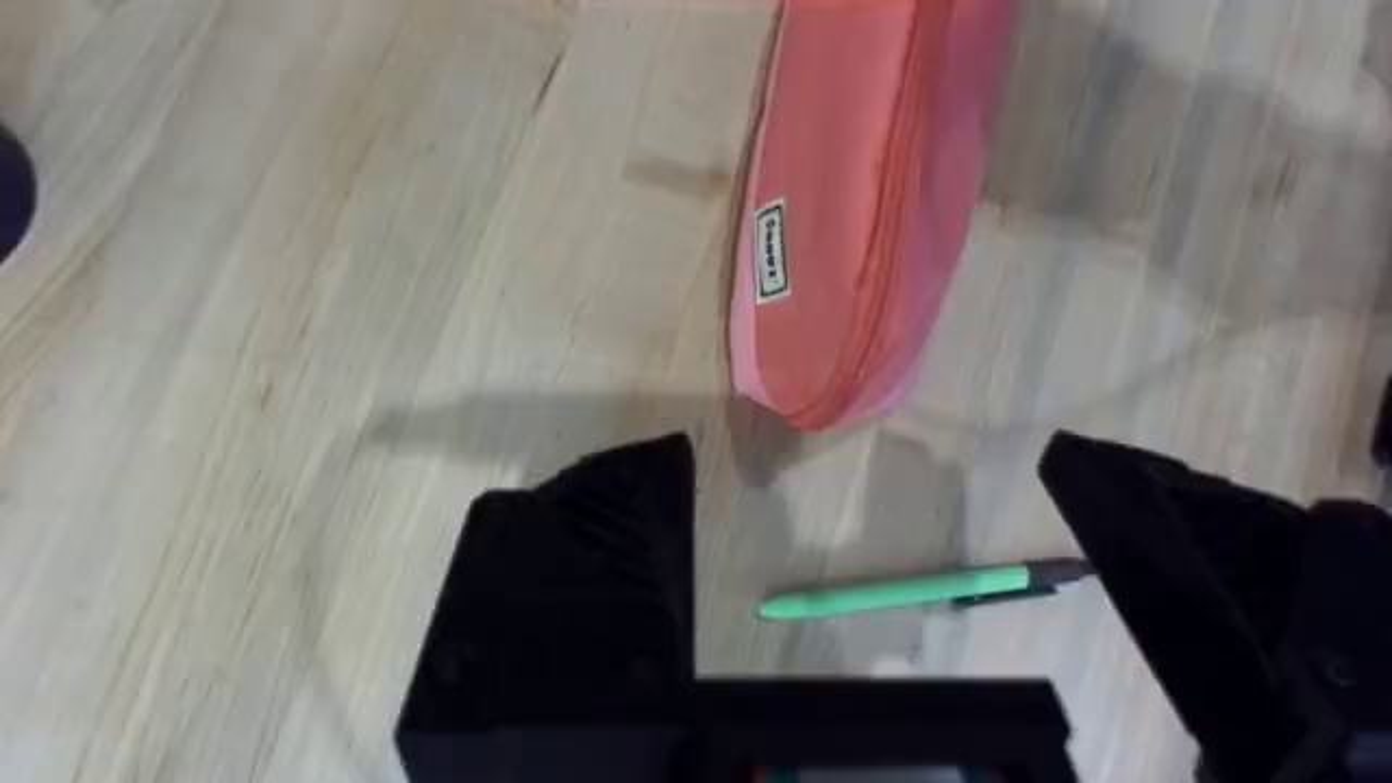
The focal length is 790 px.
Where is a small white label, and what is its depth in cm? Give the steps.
Location: (771, 251)
Edges: (767, 205), (773, 299)
Size in pixels = √((773 - 767)² + (299 - 205)²) = 94 px
True size ≈ 3.6 cm
Distance from the camera = focal length × true size / size in pixels = 790 × 3.6 / 94 = 30.3 cm
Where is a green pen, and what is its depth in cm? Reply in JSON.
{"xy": [1027, 579], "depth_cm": 33.3}
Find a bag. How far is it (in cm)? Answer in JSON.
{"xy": [886, 68], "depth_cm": 27.0}
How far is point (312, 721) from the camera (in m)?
0.31
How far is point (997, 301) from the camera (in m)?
0.35
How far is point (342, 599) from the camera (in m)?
0.31
